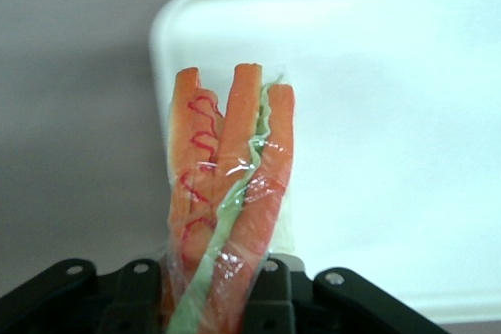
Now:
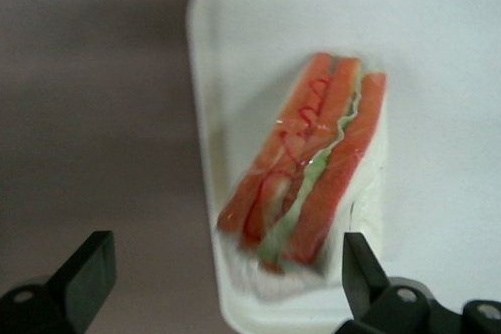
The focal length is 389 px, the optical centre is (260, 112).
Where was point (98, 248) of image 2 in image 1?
on the gripper
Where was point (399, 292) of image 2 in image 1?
on the gripper
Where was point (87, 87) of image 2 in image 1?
[74, 104]
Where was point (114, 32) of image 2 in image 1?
[97, 56]
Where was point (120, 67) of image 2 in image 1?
[103, 86]
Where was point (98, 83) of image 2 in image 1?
[84, 100]
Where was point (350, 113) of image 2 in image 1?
moved
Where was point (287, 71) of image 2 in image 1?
hidden
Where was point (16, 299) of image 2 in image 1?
on the gripper
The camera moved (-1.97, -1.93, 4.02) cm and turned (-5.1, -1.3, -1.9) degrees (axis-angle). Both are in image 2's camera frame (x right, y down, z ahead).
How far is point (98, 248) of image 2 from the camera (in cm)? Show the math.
Same point in image 1: it moves with the camera, so can't triangulate
Depth ≈ 13.4 cm
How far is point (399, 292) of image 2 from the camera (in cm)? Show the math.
Same point in image 1: it moves with the camera, so can't triangulate
Depth ≈ 10.5 cm
